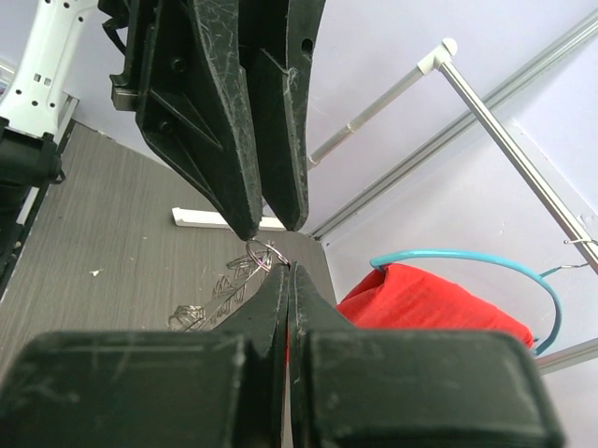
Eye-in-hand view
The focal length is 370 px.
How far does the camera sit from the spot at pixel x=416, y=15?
28.2 inches
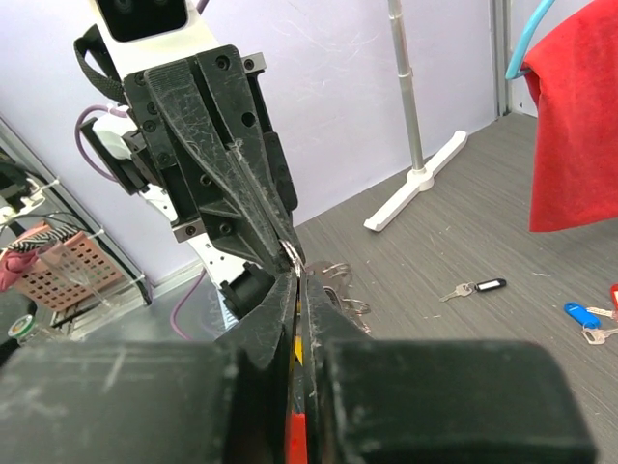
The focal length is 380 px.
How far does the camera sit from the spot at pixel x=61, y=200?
29.5 inches
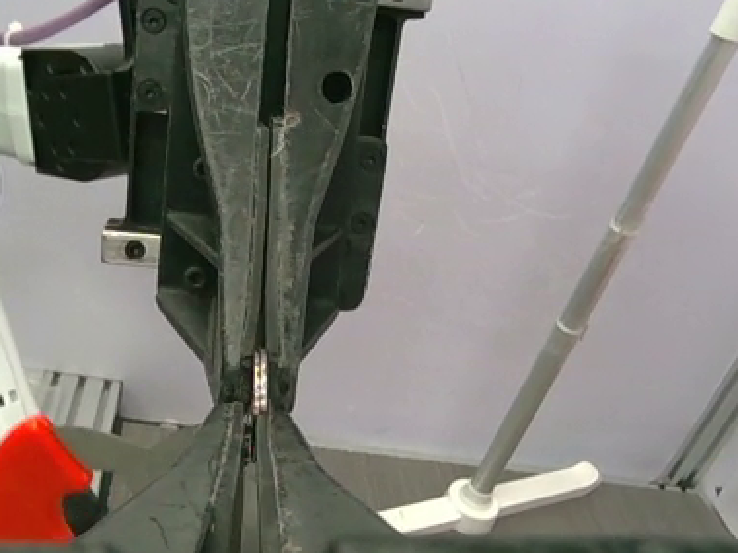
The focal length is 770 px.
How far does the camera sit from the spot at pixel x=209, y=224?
7.9 inches
